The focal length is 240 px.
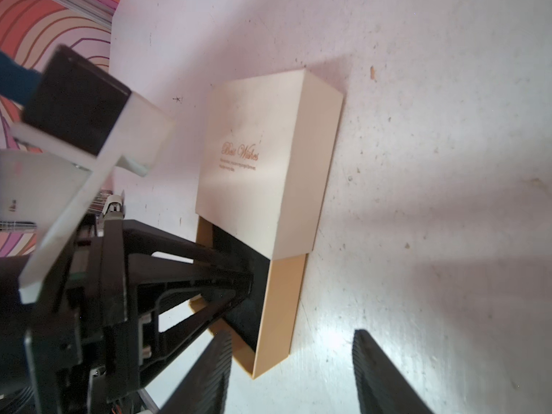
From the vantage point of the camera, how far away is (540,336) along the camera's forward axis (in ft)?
0.272

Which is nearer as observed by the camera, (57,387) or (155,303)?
(57,387)

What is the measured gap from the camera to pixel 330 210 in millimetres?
149

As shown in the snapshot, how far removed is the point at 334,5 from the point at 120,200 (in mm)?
457

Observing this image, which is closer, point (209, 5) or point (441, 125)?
point (441, 125)

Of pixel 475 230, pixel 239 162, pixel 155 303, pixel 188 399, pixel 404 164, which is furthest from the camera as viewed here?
pixel 239 162

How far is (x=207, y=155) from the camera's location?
0.190m

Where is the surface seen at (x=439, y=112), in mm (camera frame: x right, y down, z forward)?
(77, -41, 108)

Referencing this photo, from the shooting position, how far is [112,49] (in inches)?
25.07

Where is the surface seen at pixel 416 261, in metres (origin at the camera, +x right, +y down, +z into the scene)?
(0.068, 0.025, 0.113)

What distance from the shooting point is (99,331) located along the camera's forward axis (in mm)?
117

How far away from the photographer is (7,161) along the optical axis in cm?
13.2

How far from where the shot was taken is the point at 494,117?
94 millimetres

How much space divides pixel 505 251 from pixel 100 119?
0.179 metres

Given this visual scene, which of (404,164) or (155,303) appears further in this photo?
(155,303)

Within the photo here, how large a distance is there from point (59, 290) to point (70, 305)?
11 mm

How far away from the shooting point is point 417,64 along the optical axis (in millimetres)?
117

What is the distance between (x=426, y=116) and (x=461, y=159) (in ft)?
0.083

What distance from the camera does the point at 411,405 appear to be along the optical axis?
0.059m

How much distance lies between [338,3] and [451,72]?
90 millimetres

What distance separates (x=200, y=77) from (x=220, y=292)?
8.92 inches

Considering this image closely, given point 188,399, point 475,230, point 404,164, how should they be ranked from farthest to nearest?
point 404,164
point 475,230
point 188,399

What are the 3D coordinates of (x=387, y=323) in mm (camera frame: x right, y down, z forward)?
(58, 56, 122)
